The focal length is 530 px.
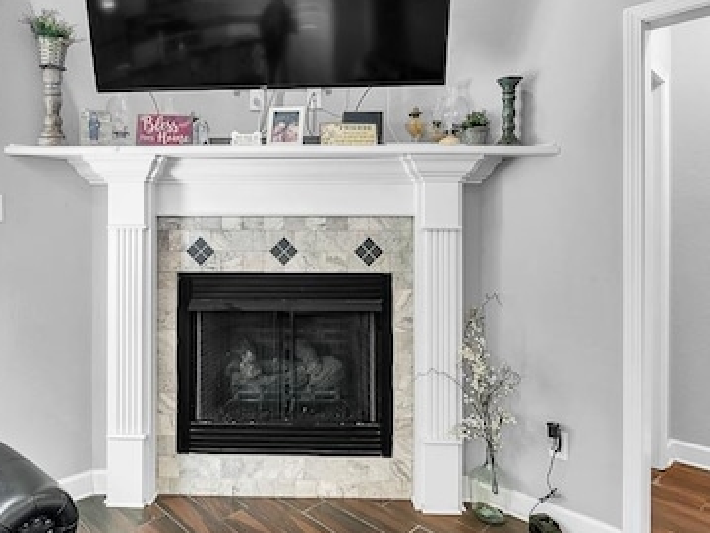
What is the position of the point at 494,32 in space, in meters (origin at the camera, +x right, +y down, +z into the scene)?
(0.60, -1.04, 2.35)

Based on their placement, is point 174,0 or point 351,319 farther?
point 351,319

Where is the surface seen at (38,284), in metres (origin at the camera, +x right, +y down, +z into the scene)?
(-1.39, 0.08, 2.17)

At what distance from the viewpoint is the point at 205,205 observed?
2322mm

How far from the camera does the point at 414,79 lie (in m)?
2.13

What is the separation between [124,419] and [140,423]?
7 centimetres

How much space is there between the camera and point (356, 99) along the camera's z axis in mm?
2524

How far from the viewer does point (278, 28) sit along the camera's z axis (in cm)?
204

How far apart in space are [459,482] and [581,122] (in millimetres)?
1570

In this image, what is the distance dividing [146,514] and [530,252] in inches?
77.5

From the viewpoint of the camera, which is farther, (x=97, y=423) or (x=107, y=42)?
(x=97, y=423)

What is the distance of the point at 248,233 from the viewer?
237 centimetres

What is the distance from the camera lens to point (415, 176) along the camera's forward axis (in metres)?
2.28

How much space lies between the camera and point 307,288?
2.41m

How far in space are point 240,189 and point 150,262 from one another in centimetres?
52

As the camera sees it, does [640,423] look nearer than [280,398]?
Yes

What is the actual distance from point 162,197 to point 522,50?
5.61 feet

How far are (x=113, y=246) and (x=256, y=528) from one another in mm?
1315

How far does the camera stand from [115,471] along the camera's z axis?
226 cm

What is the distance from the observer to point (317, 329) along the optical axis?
8.27 feet

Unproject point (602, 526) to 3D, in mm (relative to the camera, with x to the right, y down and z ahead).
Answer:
(916, 972, 2167)
